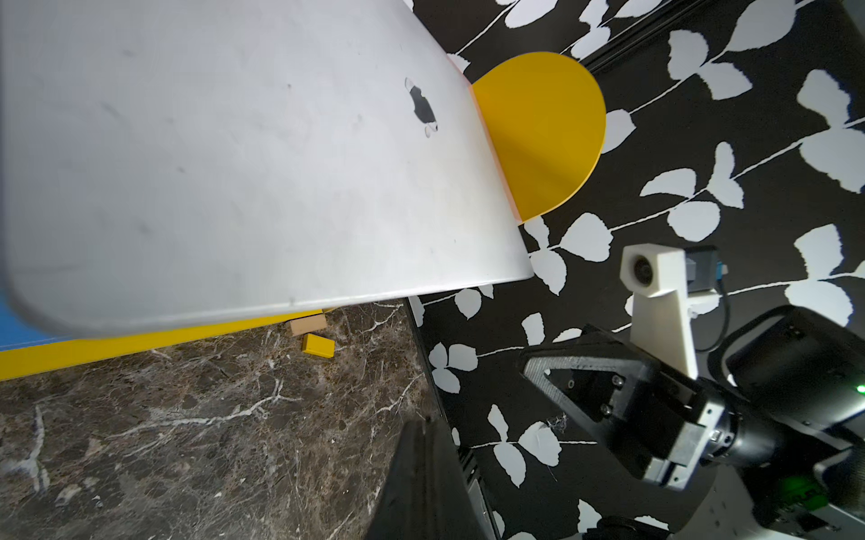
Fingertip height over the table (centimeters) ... 41.7
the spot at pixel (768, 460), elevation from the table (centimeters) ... 52.4
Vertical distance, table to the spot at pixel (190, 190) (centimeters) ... 42.0
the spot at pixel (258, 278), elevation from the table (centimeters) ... 42.0
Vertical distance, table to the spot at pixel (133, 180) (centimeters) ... 41.9
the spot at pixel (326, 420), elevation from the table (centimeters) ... 0.0
